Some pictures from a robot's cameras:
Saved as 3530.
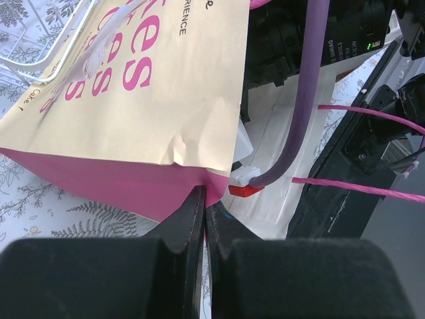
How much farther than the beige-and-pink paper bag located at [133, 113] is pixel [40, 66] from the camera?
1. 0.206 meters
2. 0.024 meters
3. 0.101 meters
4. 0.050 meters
3
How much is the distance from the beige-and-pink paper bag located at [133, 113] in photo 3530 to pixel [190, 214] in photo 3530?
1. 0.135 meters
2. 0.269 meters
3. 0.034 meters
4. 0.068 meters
4
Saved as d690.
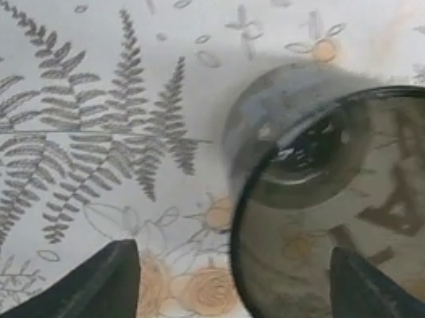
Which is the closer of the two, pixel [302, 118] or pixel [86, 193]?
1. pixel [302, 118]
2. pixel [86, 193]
1
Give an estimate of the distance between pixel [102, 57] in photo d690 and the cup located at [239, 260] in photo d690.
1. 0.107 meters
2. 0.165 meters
1
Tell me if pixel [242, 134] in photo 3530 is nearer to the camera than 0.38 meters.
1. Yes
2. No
1
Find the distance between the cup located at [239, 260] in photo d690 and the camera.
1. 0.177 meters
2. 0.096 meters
1
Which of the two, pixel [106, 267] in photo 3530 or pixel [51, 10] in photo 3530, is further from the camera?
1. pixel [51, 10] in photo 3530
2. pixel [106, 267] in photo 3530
1
